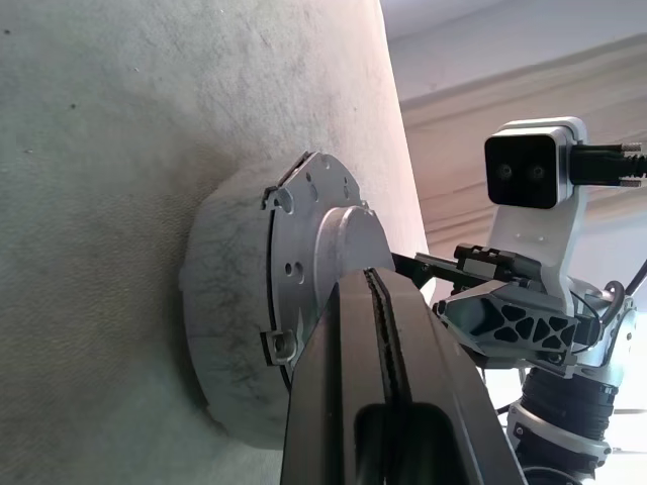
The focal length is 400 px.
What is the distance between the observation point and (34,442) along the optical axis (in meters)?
0.066

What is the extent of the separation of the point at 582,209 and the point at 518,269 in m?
0.047

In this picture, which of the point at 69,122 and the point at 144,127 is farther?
the point at 144,127

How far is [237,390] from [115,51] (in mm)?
90

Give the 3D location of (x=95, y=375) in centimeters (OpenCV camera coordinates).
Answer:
(-4.5, 2.6, 7.8)

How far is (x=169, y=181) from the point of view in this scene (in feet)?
0.351

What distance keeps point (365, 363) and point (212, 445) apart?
0.222ft

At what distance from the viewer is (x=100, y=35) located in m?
0.092

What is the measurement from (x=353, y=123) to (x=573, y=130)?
145 millimetres

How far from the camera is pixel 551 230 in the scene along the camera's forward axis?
0.653ft

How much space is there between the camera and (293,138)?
192 mm

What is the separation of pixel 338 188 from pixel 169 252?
0.214ft

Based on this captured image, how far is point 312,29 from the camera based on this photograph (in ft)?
0.805

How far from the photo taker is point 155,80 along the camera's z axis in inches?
4.24

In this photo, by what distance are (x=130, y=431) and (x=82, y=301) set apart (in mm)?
30

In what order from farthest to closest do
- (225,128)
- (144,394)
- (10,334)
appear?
(225,128), (144,394), (10,334)

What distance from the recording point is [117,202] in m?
0.090

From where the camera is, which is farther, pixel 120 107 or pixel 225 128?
pixel 225 128

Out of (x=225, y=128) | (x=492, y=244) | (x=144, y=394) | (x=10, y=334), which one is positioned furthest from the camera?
(x=492, y=244)

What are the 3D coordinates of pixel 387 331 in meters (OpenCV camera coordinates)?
(0.011, 0.015, 0.070)

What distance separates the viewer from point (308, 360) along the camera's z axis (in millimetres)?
69

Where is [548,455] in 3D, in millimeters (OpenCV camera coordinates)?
(143, 134, 251)
